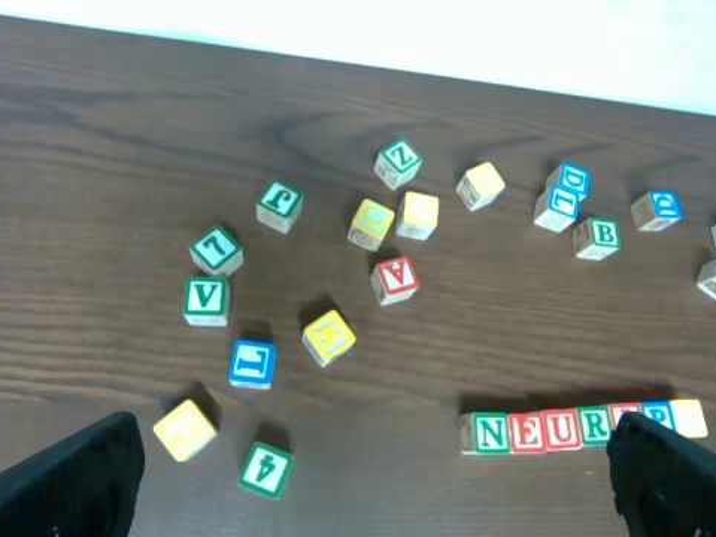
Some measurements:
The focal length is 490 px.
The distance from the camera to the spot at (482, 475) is 385 mm.
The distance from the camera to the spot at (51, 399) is 354 mm.
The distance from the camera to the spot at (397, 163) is 441 mm.
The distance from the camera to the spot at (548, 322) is 442 mm.
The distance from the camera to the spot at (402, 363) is 407 mm.
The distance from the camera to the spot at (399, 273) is 402 mm.
